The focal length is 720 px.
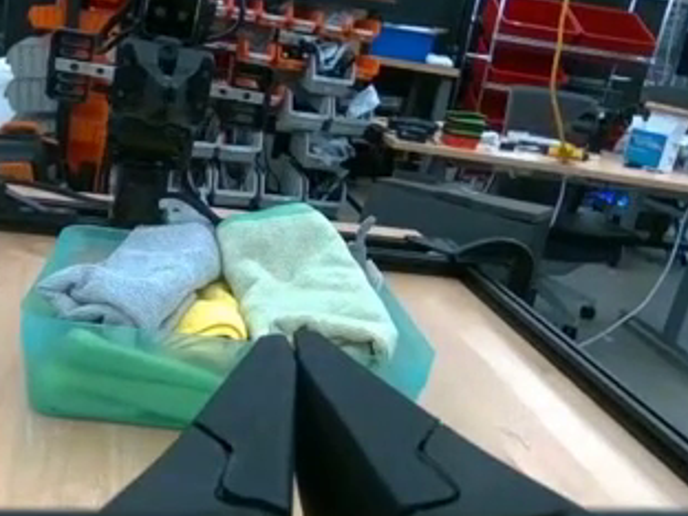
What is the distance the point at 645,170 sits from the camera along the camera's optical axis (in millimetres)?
2908

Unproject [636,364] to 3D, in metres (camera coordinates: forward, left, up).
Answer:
(3.154, -1.159, -0.431)

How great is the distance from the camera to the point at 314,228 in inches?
21.92

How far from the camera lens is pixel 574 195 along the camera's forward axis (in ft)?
10.118

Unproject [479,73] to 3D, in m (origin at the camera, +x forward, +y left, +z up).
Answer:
(4.933, -0.872, 1.223)

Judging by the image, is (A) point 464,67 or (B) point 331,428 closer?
(B) point 331,428

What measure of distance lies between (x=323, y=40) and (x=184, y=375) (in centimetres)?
214.7

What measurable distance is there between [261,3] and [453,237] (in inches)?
39.02

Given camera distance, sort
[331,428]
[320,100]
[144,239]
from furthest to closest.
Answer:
1. [320,100]
2. [144,239]
3. [331,428]

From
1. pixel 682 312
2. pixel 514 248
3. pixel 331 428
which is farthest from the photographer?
pixel 682 312

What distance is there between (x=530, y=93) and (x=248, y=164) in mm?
1358

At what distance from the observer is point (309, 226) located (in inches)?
21.97

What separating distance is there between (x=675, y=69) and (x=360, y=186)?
2.752 m

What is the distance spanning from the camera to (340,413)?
79mm

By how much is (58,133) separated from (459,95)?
318.8 cm

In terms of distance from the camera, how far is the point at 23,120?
2.506 meters

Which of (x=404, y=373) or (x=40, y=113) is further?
(x=40, y=113)

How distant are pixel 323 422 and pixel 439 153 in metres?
2.494

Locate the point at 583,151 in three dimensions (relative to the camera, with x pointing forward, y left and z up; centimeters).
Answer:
(290.6, -88.9, 41.0)

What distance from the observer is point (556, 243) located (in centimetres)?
317.7

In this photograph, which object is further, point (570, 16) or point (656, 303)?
point (570, 16)

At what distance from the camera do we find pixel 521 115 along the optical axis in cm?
316.0

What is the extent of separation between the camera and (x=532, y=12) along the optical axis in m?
4.945
